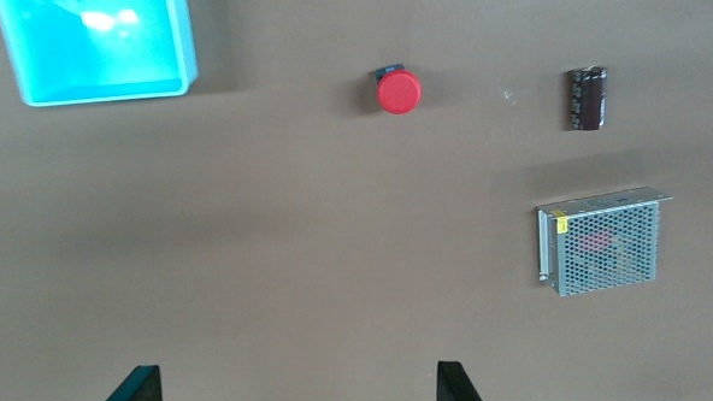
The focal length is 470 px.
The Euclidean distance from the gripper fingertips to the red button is 30.0 cm.
